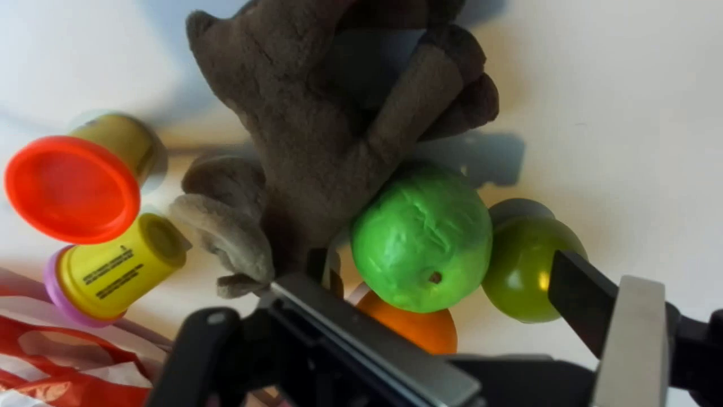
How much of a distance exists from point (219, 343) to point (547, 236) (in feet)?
0.638

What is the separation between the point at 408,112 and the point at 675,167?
8.09 inches

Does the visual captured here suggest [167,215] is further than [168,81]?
Yes

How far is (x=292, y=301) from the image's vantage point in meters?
0.112

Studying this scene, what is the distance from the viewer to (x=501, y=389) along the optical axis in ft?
0.278

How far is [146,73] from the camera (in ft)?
0.684

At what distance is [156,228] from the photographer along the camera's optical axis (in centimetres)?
24.1

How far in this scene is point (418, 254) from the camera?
19.1cm

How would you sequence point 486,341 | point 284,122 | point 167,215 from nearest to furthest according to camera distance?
1. point 284,122
2. point 167,215
3. point 486,341

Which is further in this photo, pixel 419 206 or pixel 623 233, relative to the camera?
pixel 623 233

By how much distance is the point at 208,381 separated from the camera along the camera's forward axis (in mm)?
83

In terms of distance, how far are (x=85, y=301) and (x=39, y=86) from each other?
11.3cm

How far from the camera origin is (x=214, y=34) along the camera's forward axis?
159 millimetres

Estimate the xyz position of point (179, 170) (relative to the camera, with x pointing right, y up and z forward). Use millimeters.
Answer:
(-106, 20, 240)

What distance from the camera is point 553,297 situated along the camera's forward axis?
6.30 inches

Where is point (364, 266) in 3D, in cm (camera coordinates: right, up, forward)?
(0.1, -3.0, 20.5)

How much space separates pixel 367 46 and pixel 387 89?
2.5 cm

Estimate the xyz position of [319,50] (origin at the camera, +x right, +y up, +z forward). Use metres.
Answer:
(-0.016, 0.059, 0.158)

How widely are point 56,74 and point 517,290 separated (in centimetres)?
26.5

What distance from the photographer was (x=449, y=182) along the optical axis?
0.204m

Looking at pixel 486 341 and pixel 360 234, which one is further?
pixel 486 341

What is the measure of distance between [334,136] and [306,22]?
0.148 ft

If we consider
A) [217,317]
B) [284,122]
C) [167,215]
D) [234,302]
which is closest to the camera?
[217,317]
